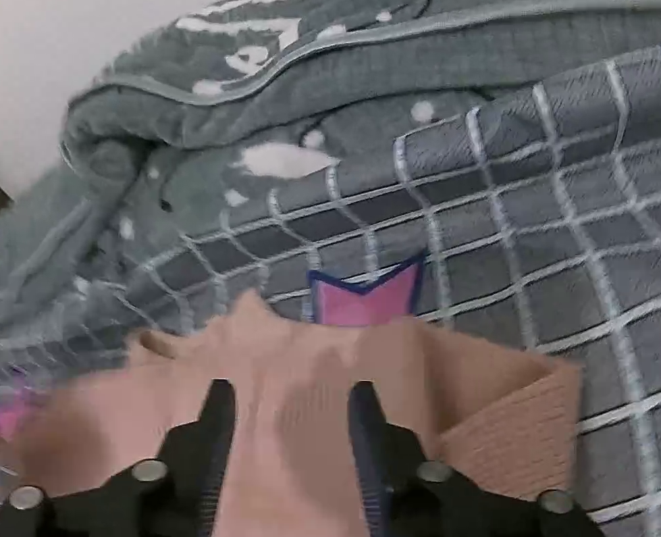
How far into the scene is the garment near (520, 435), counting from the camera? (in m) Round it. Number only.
0.13

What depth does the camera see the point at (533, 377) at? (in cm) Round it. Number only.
16

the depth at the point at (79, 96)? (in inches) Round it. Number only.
12

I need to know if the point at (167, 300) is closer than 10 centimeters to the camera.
No.

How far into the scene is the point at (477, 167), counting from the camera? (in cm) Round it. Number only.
21

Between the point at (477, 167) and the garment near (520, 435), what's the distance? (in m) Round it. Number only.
0.14

